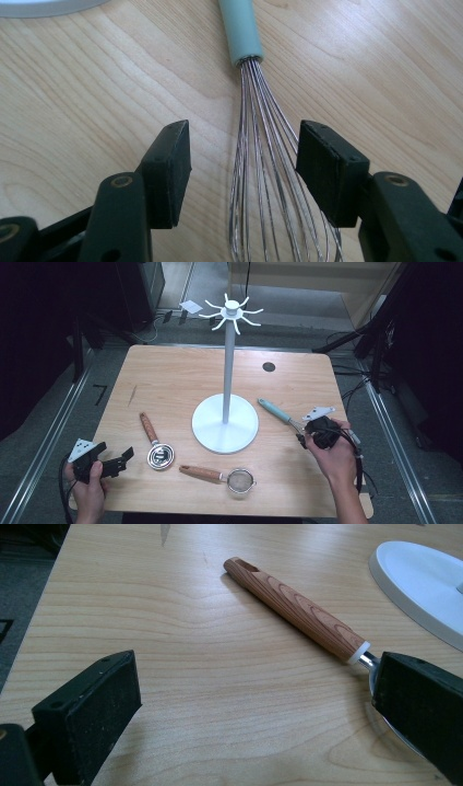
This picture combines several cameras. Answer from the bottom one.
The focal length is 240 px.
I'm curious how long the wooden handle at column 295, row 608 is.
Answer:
Probably 12.1 centimeters.
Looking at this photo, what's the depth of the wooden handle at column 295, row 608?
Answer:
About 16.2 centimeters from the camera.
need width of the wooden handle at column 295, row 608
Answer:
Roughly 2.0 centimeters.
